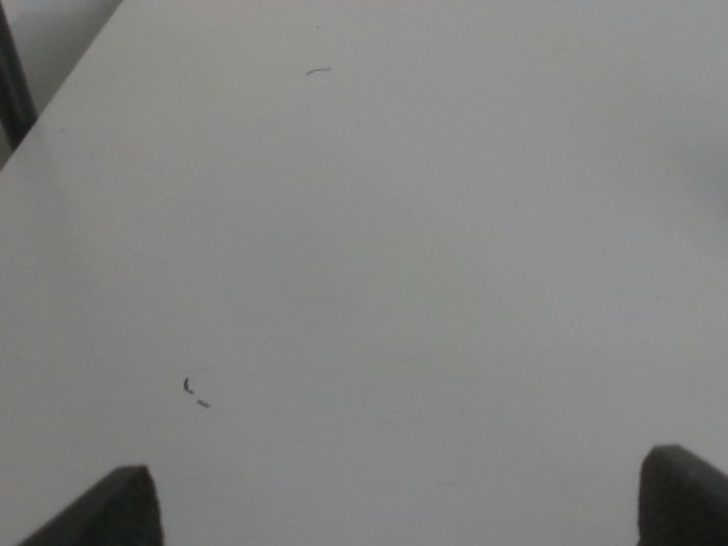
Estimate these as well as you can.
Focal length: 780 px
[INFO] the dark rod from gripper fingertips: 39 cm.
